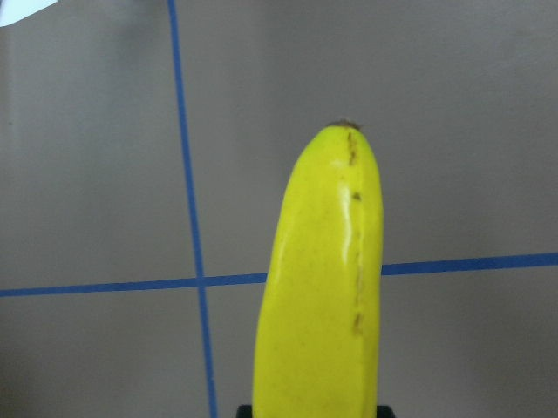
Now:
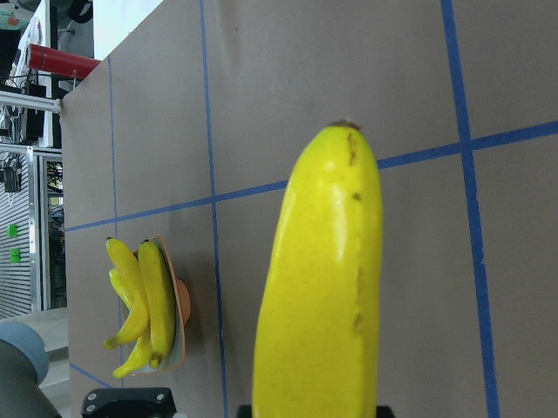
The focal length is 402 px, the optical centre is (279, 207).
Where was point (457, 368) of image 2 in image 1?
out of view
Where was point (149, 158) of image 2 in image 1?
out of view
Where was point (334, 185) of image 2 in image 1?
moved
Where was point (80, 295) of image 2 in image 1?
out of view
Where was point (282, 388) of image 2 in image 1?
moved
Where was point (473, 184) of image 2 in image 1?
hidden
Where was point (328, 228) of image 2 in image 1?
moved
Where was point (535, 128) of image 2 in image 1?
hidden
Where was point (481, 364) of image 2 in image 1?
out of view
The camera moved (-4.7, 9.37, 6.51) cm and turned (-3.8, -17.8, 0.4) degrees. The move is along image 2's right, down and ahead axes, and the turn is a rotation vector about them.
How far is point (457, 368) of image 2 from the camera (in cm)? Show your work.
Same point in image 1: out of view, so can't triangulate
Estimated depth ≈ 36.6 cm
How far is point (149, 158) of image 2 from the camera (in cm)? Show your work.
Same point in image 1: out of view, so can't triangulate
Estimated depth ≈ 81.4 cm
